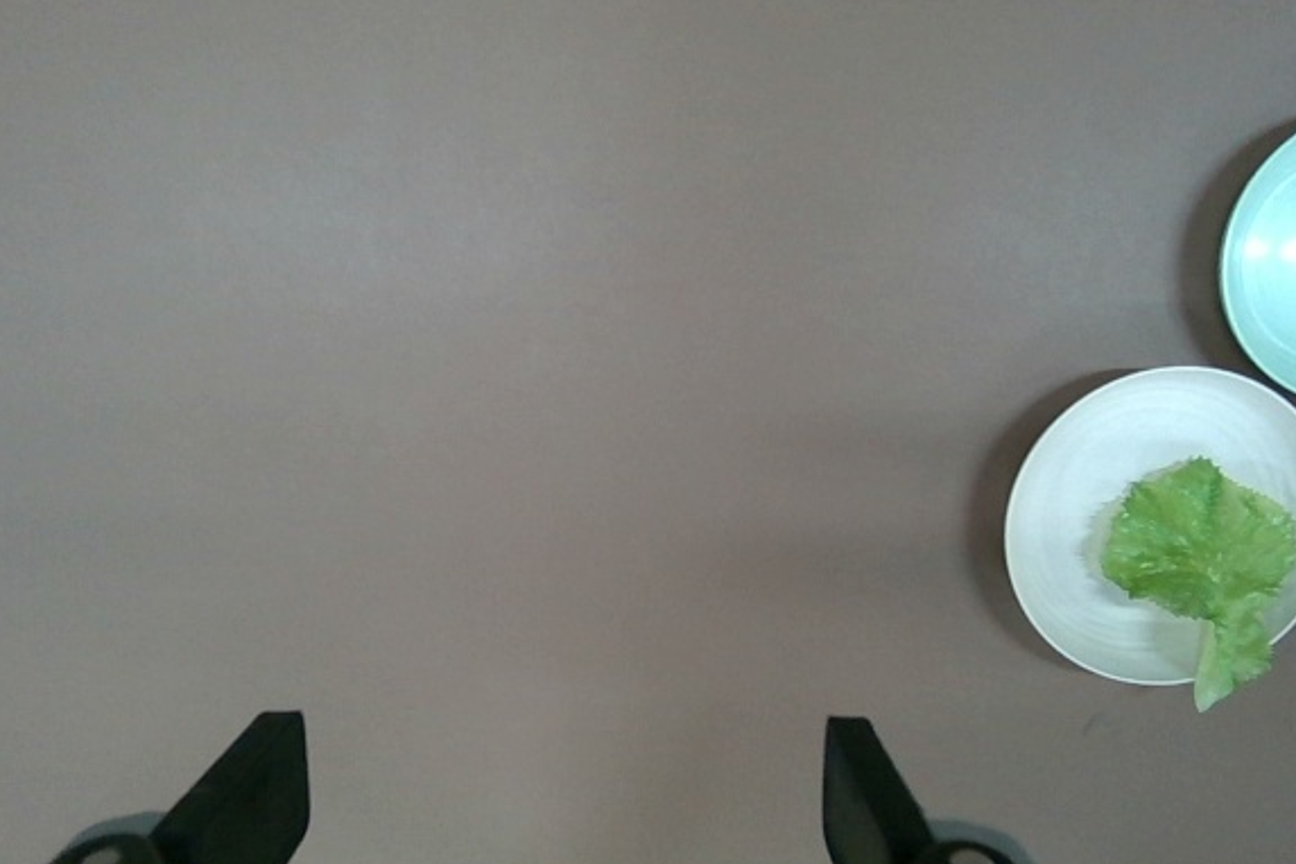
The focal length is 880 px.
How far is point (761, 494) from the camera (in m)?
0.633
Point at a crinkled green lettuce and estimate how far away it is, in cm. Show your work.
Position in the image: (1204, 548)
Edge pixels: (1151, 478), (1270, 648)
Size in pixels = sqrt((1270 - 1151)^2 + (648 - 478)^2) = 208 px
Real size ≈ 14.2 cm
Distance from the camera = focal length * real size / size in pixels = 880 * 14.2 / 208 = 60.1 cm
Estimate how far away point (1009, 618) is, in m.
0.639
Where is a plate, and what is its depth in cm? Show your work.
Position in the image: (1279, 249)
Edge pixels: (1277, 148), (1277, 383)
Size in pixels = 383 - 148 = 235 px
Real size ≈ 15.4 cm
Distance from the camera = focal length * real size / size in pixels = 880 * 15.4 / 235 = 57.7 cm
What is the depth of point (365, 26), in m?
0.599
